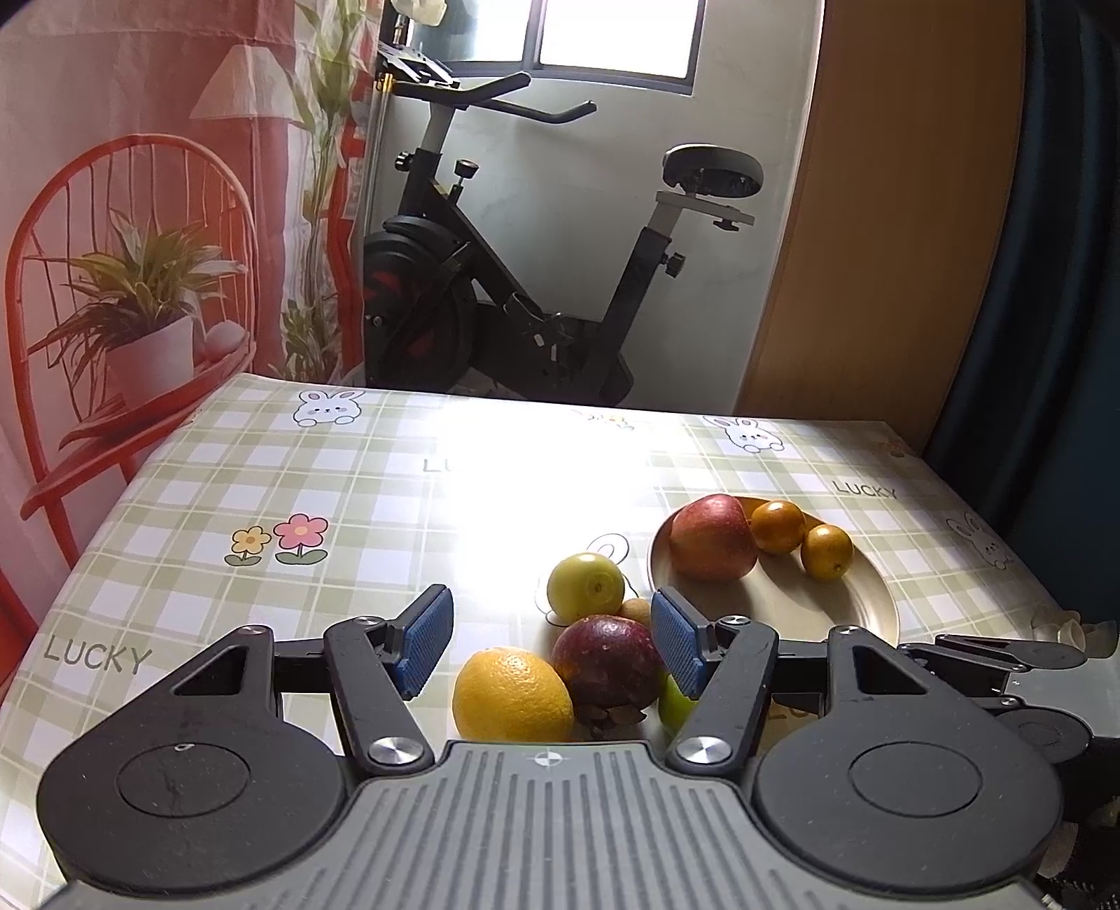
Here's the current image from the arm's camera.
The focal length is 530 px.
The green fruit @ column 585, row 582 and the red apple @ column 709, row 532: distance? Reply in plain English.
Approximately 3.6 inches.
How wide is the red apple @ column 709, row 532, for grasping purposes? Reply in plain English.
About 2.3 inches, judging by the image.
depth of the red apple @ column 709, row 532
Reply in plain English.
Around 13.0 inches.
